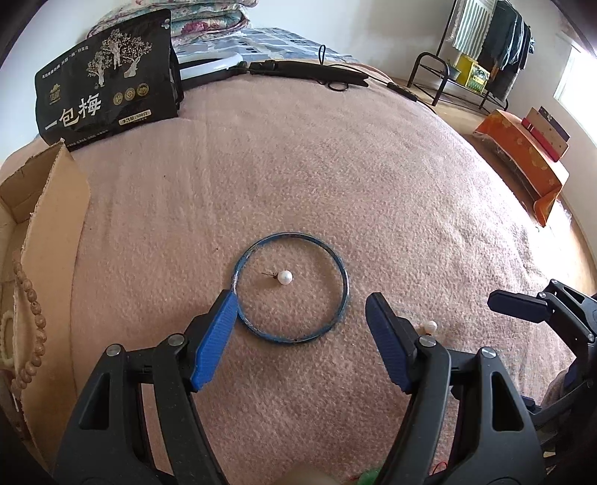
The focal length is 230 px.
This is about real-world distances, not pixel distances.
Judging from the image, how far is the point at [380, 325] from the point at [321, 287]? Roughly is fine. approx. 5 cm
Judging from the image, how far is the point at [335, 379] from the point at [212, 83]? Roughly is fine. approx. 42 cm
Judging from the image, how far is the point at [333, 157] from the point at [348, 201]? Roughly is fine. approx. 6 cm
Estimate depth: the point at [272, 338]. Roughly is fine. approx. 12 cm
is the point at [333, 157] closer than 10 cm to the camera no
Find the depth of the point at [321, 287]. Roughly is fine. approx. 14 cm
